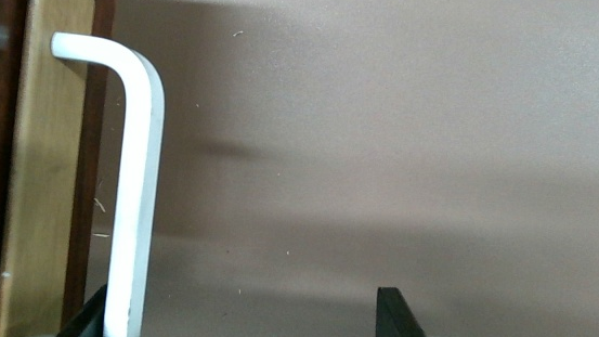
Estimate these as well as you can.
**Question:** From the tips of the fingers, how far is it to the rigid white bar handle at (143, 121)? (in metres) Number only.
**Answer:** 0.088

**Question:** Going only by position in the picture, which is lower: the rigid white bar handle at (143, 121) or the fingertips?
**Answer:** the fingertips

